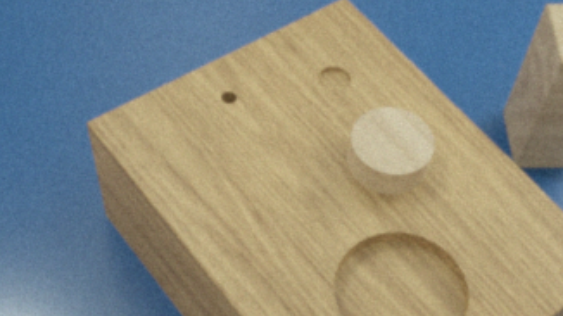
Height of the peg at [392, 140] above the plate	1.4cm
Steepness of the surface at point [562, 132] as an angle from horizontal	90°
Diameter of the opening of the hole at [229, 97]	0.7cm
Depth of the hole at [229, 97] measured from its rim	0.7cm
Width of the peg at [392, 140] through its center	3.5cm
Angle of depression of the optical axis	53°
